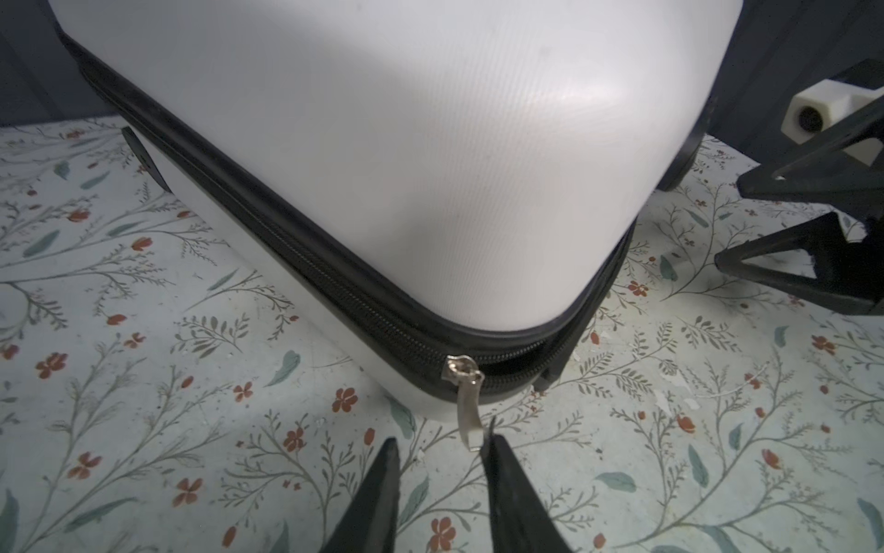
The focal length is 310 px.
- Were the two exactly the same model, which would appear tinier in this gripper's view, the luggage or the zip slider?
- the zip slider
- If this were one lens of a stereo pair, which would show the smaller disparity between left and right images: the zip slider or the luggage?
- the zip slider
